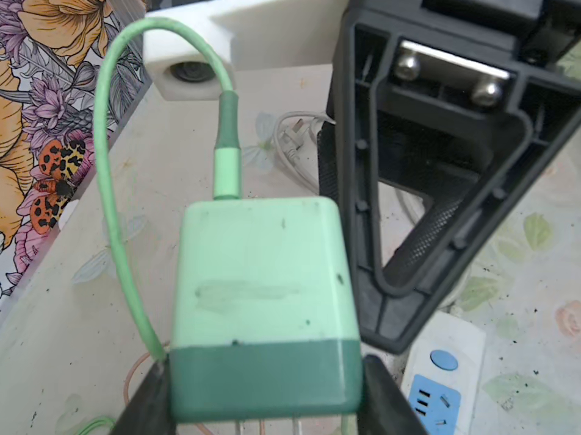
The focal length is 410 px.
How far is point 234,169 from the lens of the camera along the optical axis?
108 mm

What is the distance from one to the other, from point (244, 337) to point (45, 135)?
0.653 metres

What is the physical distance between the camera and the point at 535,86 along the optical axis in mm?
108

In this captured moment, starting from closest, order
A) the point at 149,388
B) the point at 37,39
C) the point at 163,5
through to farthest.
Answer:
the point at 149,388, the point at 163,5, the point at 37,39

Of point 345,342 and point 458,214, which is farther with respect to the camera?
point 458,214

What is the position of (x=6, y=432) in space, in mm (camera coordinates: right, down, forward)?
(-303, 209, 458)

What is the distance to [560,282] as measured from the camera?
0.383 m

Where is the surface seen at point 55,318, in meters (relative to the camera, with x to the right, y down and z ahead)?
(-0.293, 0.114, 0.519)

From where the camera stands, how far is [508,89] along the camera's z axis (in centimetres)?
10.8

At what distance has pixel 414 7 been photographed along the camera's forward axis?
0.111 metres

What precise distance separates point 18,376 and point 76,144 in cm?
33.7

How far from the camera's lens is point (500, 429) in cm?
34.5

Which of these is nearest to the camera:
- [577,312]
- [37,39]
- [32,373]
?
[577,312]

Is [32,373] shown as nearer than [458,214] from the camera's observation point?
No

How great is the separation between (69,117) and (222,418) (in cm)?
68.7

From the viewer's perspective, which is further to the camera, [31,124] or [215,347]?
[31,124]

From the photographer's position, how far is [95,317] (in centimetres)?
50.4

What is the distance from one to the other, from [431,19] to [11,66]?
0.637 meters

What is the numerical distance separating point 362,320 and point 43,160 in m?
0.648

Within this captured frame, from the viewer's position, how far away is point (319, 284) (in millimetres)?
94

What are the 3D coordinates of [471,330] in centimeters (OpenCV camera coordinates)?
(14.3, 8.1, 35.6)

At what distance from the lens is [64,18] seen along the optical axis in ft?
2.008

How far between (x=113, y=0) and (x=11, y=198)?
37.5 centimetres
